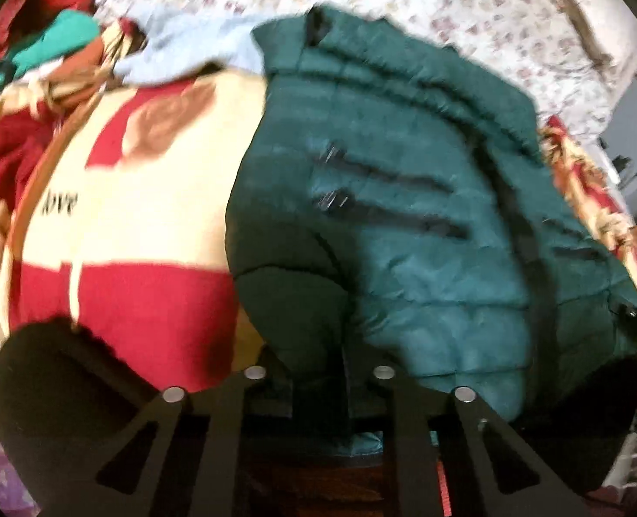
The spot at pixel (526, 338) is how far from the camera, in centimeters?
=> 13.8 cm
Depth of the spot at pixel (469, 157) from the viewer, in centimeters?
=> 22.5 cm
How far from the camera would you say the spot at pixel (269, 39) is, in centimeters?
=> 23.7 cm
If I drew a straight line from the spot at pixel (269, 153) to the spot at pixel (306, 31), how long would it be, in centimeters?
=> 20.7 cm
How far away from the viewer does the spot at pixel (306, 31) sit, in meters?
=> 0.228 m
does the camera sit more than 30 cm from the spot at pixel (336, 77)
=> no
